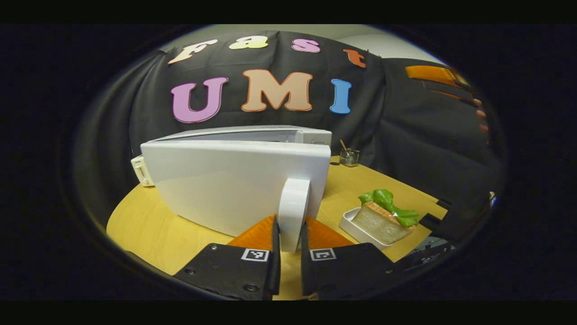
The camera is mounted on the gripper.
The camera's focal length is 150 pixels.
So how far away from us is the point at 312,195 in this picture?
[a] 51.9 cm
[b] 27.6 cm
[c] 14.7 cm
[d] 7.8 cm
c
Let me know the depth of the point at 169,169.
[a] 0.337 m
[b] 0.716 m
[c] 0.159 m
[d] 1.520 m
c
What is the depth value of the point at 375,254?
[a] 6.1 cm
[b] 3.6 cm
a
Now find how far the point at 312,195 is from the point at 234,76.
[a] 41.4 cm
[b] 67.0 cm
b
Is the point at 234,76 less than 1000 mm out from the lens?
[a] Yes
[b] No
a
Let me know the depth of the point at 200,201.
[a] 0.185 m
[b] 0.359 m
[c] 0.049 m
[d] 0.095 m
a
